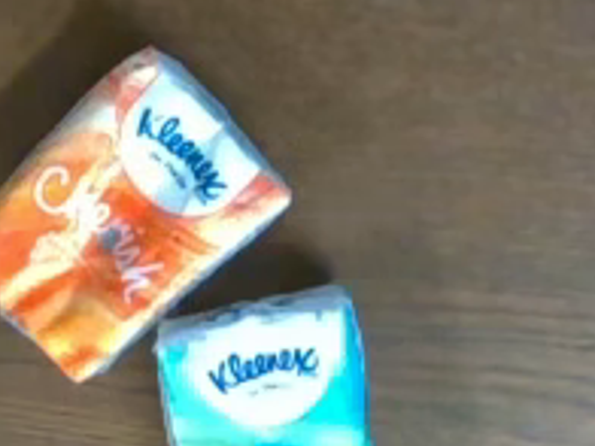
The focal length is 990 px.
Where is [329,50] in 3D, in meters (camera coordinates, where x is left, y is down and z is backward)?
(-0.008, -0.046, -0.270)

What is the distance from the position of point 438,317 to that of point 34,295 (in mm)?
111

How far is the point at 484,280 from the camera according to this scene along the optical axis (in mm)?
278

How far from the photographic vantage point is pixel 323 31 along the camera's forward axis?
0.270m

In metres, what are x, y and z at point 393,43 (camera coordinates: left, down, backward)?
(-0.025, -0.047, -0.270)

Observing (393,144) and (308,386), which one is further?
(393,144)

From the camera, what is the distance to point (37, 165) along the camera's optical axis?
251mm

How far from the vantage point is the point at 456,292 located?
278 mm

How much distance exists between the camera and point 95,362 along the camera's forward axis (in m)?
0.253

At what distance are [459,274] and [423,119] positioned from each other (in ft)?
0.144

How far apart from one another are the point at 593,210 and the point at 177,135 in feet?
0.377

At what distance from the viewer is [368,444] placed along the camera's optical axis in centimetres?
25.2

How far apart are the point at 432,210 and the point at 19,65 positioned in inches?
4.74

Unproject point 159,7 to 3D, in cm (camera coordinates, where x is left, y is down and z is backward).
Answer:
(3.8, -5.8, -26.9)

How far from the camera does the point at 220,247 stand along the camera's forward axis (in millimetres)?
250

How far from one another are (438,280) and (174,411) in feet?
0.268

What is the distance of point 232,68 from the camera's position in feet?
0.888

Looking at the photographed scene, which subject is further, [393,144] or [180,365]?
[393,144]

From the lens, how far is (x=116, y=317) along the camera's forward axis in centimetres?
25.1

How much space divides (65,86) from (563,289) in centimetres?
14.8
